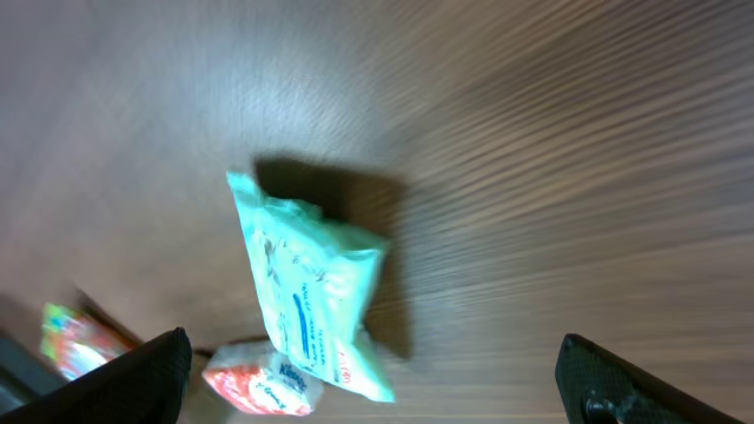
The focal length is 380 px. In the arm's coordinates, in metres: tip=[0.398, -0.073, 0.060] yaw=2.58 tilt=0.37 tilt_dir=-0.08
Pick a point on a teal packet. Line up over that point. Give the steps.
Teal packet: at (315, 257)
Spot straight below the gripper: (435, 199)
Offset right in the picture ≈ -0.040 m
Offset up in the picture ≈ -0.018 m
Picture right, in the arm's axes = (cos(yaw), sin(yaw)) = (cos(2.58), sin(2.58)) = (-0.846, 0.533)
Picture up, in the arm's axes = (-sin(yaw), cos(yaw)) = (-0.533, -0.846)
Move = offset right × picture right + offset up × picture up = -0.040 × (-0.846, 0.533) + (-0.018) × (-0.533, -0.846) = (0.043, -0.006) m
Target = tip + move = (0.398, -0.073) + (0.043, -0.006) = (0.441, -0.079) m
Length of the move = √(0.043² + (-0.006)²) = 0.043 m
Lined up before the move (within 0.02 m)? 0.043 ≥ 0.02, so no
